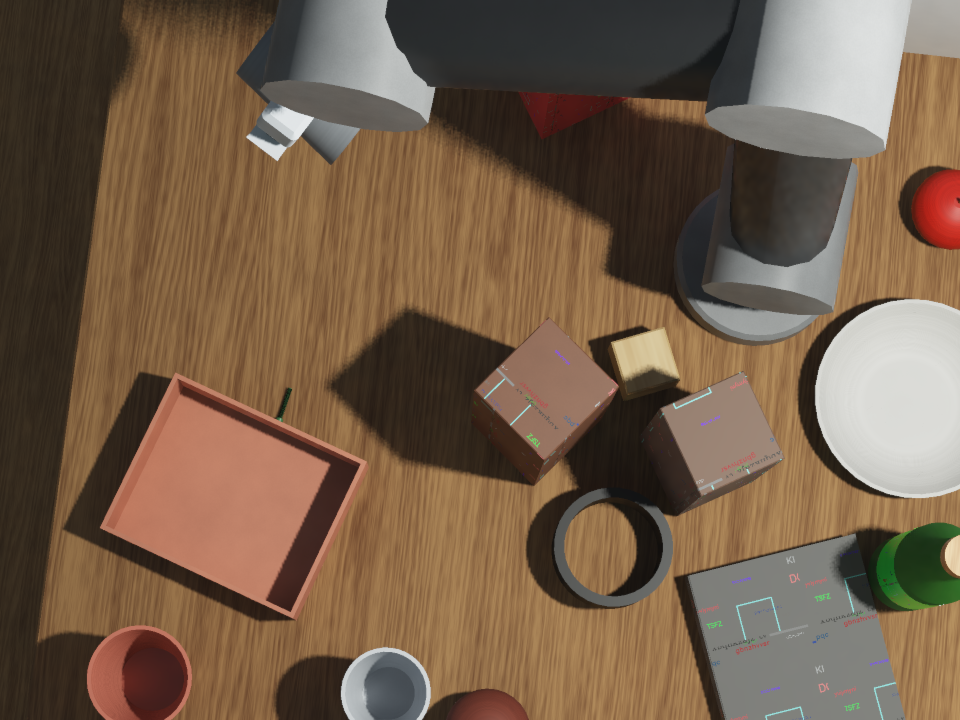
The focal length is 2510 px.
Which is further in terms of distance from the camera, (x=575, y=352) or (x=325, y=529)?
(x=325, y=529)

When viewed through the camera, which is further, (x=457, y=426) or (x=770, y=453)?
(x=457, y=426)

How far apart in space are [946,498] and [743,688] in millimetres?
225

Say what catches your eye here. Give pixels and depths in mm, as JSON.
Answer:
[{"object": "box", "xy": [541, 401], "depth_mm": 1776}]

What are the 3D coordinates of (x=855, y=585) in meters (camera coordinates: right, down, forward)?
(0.291, 0.175, 1.943)

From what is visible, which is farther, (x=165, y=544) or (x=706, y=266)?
(x=165, y=544)

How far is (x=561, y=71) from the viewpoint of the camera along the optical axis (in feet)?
4.523

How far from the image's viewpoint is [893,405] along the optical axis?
78.21 inches

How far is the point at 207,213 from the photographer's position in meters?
2.004

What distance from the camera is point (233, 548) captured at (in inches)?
77.36

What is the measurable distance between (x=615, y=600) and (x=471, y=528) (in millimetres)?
133

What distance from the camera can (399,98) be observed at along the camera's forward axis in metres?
1.408

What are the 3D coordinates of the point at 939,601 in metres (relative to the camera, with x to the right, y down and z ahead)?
(0.335, 0.176, 1.827)

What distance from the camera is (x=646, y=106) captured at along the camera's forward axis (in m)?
2.021

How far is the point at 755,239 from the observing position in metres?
1.733

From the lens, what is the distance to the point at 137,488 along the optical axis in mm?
1970

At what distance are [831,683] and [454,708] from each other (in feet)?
0.958

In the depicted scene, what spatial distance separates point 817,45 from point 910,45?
73.2cm
